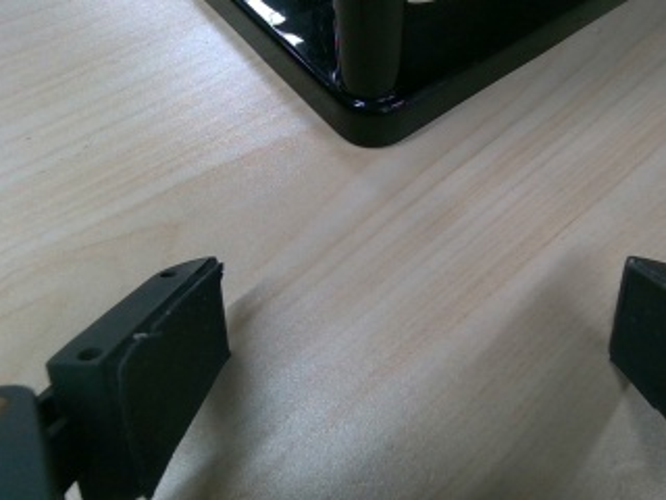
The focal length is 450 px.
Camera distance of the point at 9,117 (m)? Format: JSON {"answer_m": 0.141}
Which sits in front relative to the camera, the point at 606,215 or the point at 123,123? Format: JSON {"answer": "point at 606,215"}
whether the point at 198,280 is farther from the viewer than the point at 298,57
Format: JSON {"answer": false}
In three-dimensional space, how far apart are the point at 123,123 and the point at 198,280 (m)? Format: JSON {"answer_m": 0.080}
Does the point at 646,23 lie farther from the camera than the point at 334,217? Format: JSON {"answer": true}
